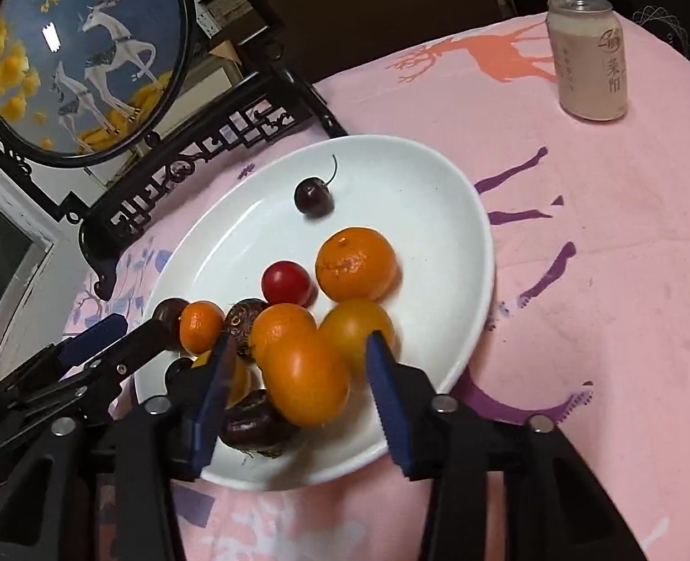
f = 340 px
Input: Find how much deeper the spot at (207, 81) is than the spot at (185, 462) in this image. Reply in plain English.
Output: The gap is 88 cm.
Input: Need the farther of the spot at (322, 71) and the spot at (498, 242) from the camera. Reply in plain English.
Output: I'd go with the spot at (322, 71).
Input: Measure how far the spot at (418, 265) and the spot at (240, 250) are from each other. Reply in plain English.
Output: About 16 cm.
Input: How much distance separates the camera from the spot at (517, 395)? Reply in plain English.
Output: About 14 cm.
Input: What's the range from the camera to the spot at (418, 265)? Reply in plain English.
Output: I'd estimate 19 cm.
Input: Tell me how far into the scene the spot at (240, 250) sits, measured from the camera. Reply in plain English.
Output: It's roughly 28 cm from the lens.
